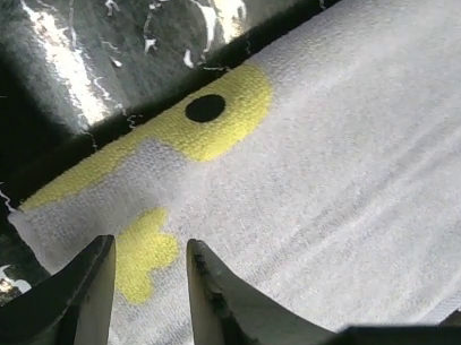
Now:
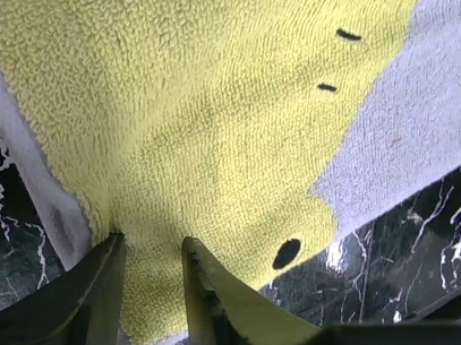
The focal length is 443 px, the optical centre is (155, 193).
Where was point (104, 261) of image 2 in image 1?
on the gripper
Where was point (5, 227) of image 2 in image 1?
out of view
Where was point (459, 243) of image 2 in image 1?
out of view
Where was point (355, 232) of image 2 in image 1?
out of view
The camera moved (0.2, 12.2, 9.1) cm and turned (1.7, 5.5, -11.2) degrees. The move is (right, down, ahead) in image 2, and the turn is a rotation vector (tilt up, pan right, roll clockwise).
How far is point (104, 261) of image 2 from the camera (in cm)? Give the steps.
In image 1: it moves with the camera, so can't triangulate
Depth ≈ 11.5 cm
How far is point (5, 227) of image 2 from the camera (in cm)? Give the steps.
In image 1: out of view, so can't triangulate
Depth ≈ 13.8 cm
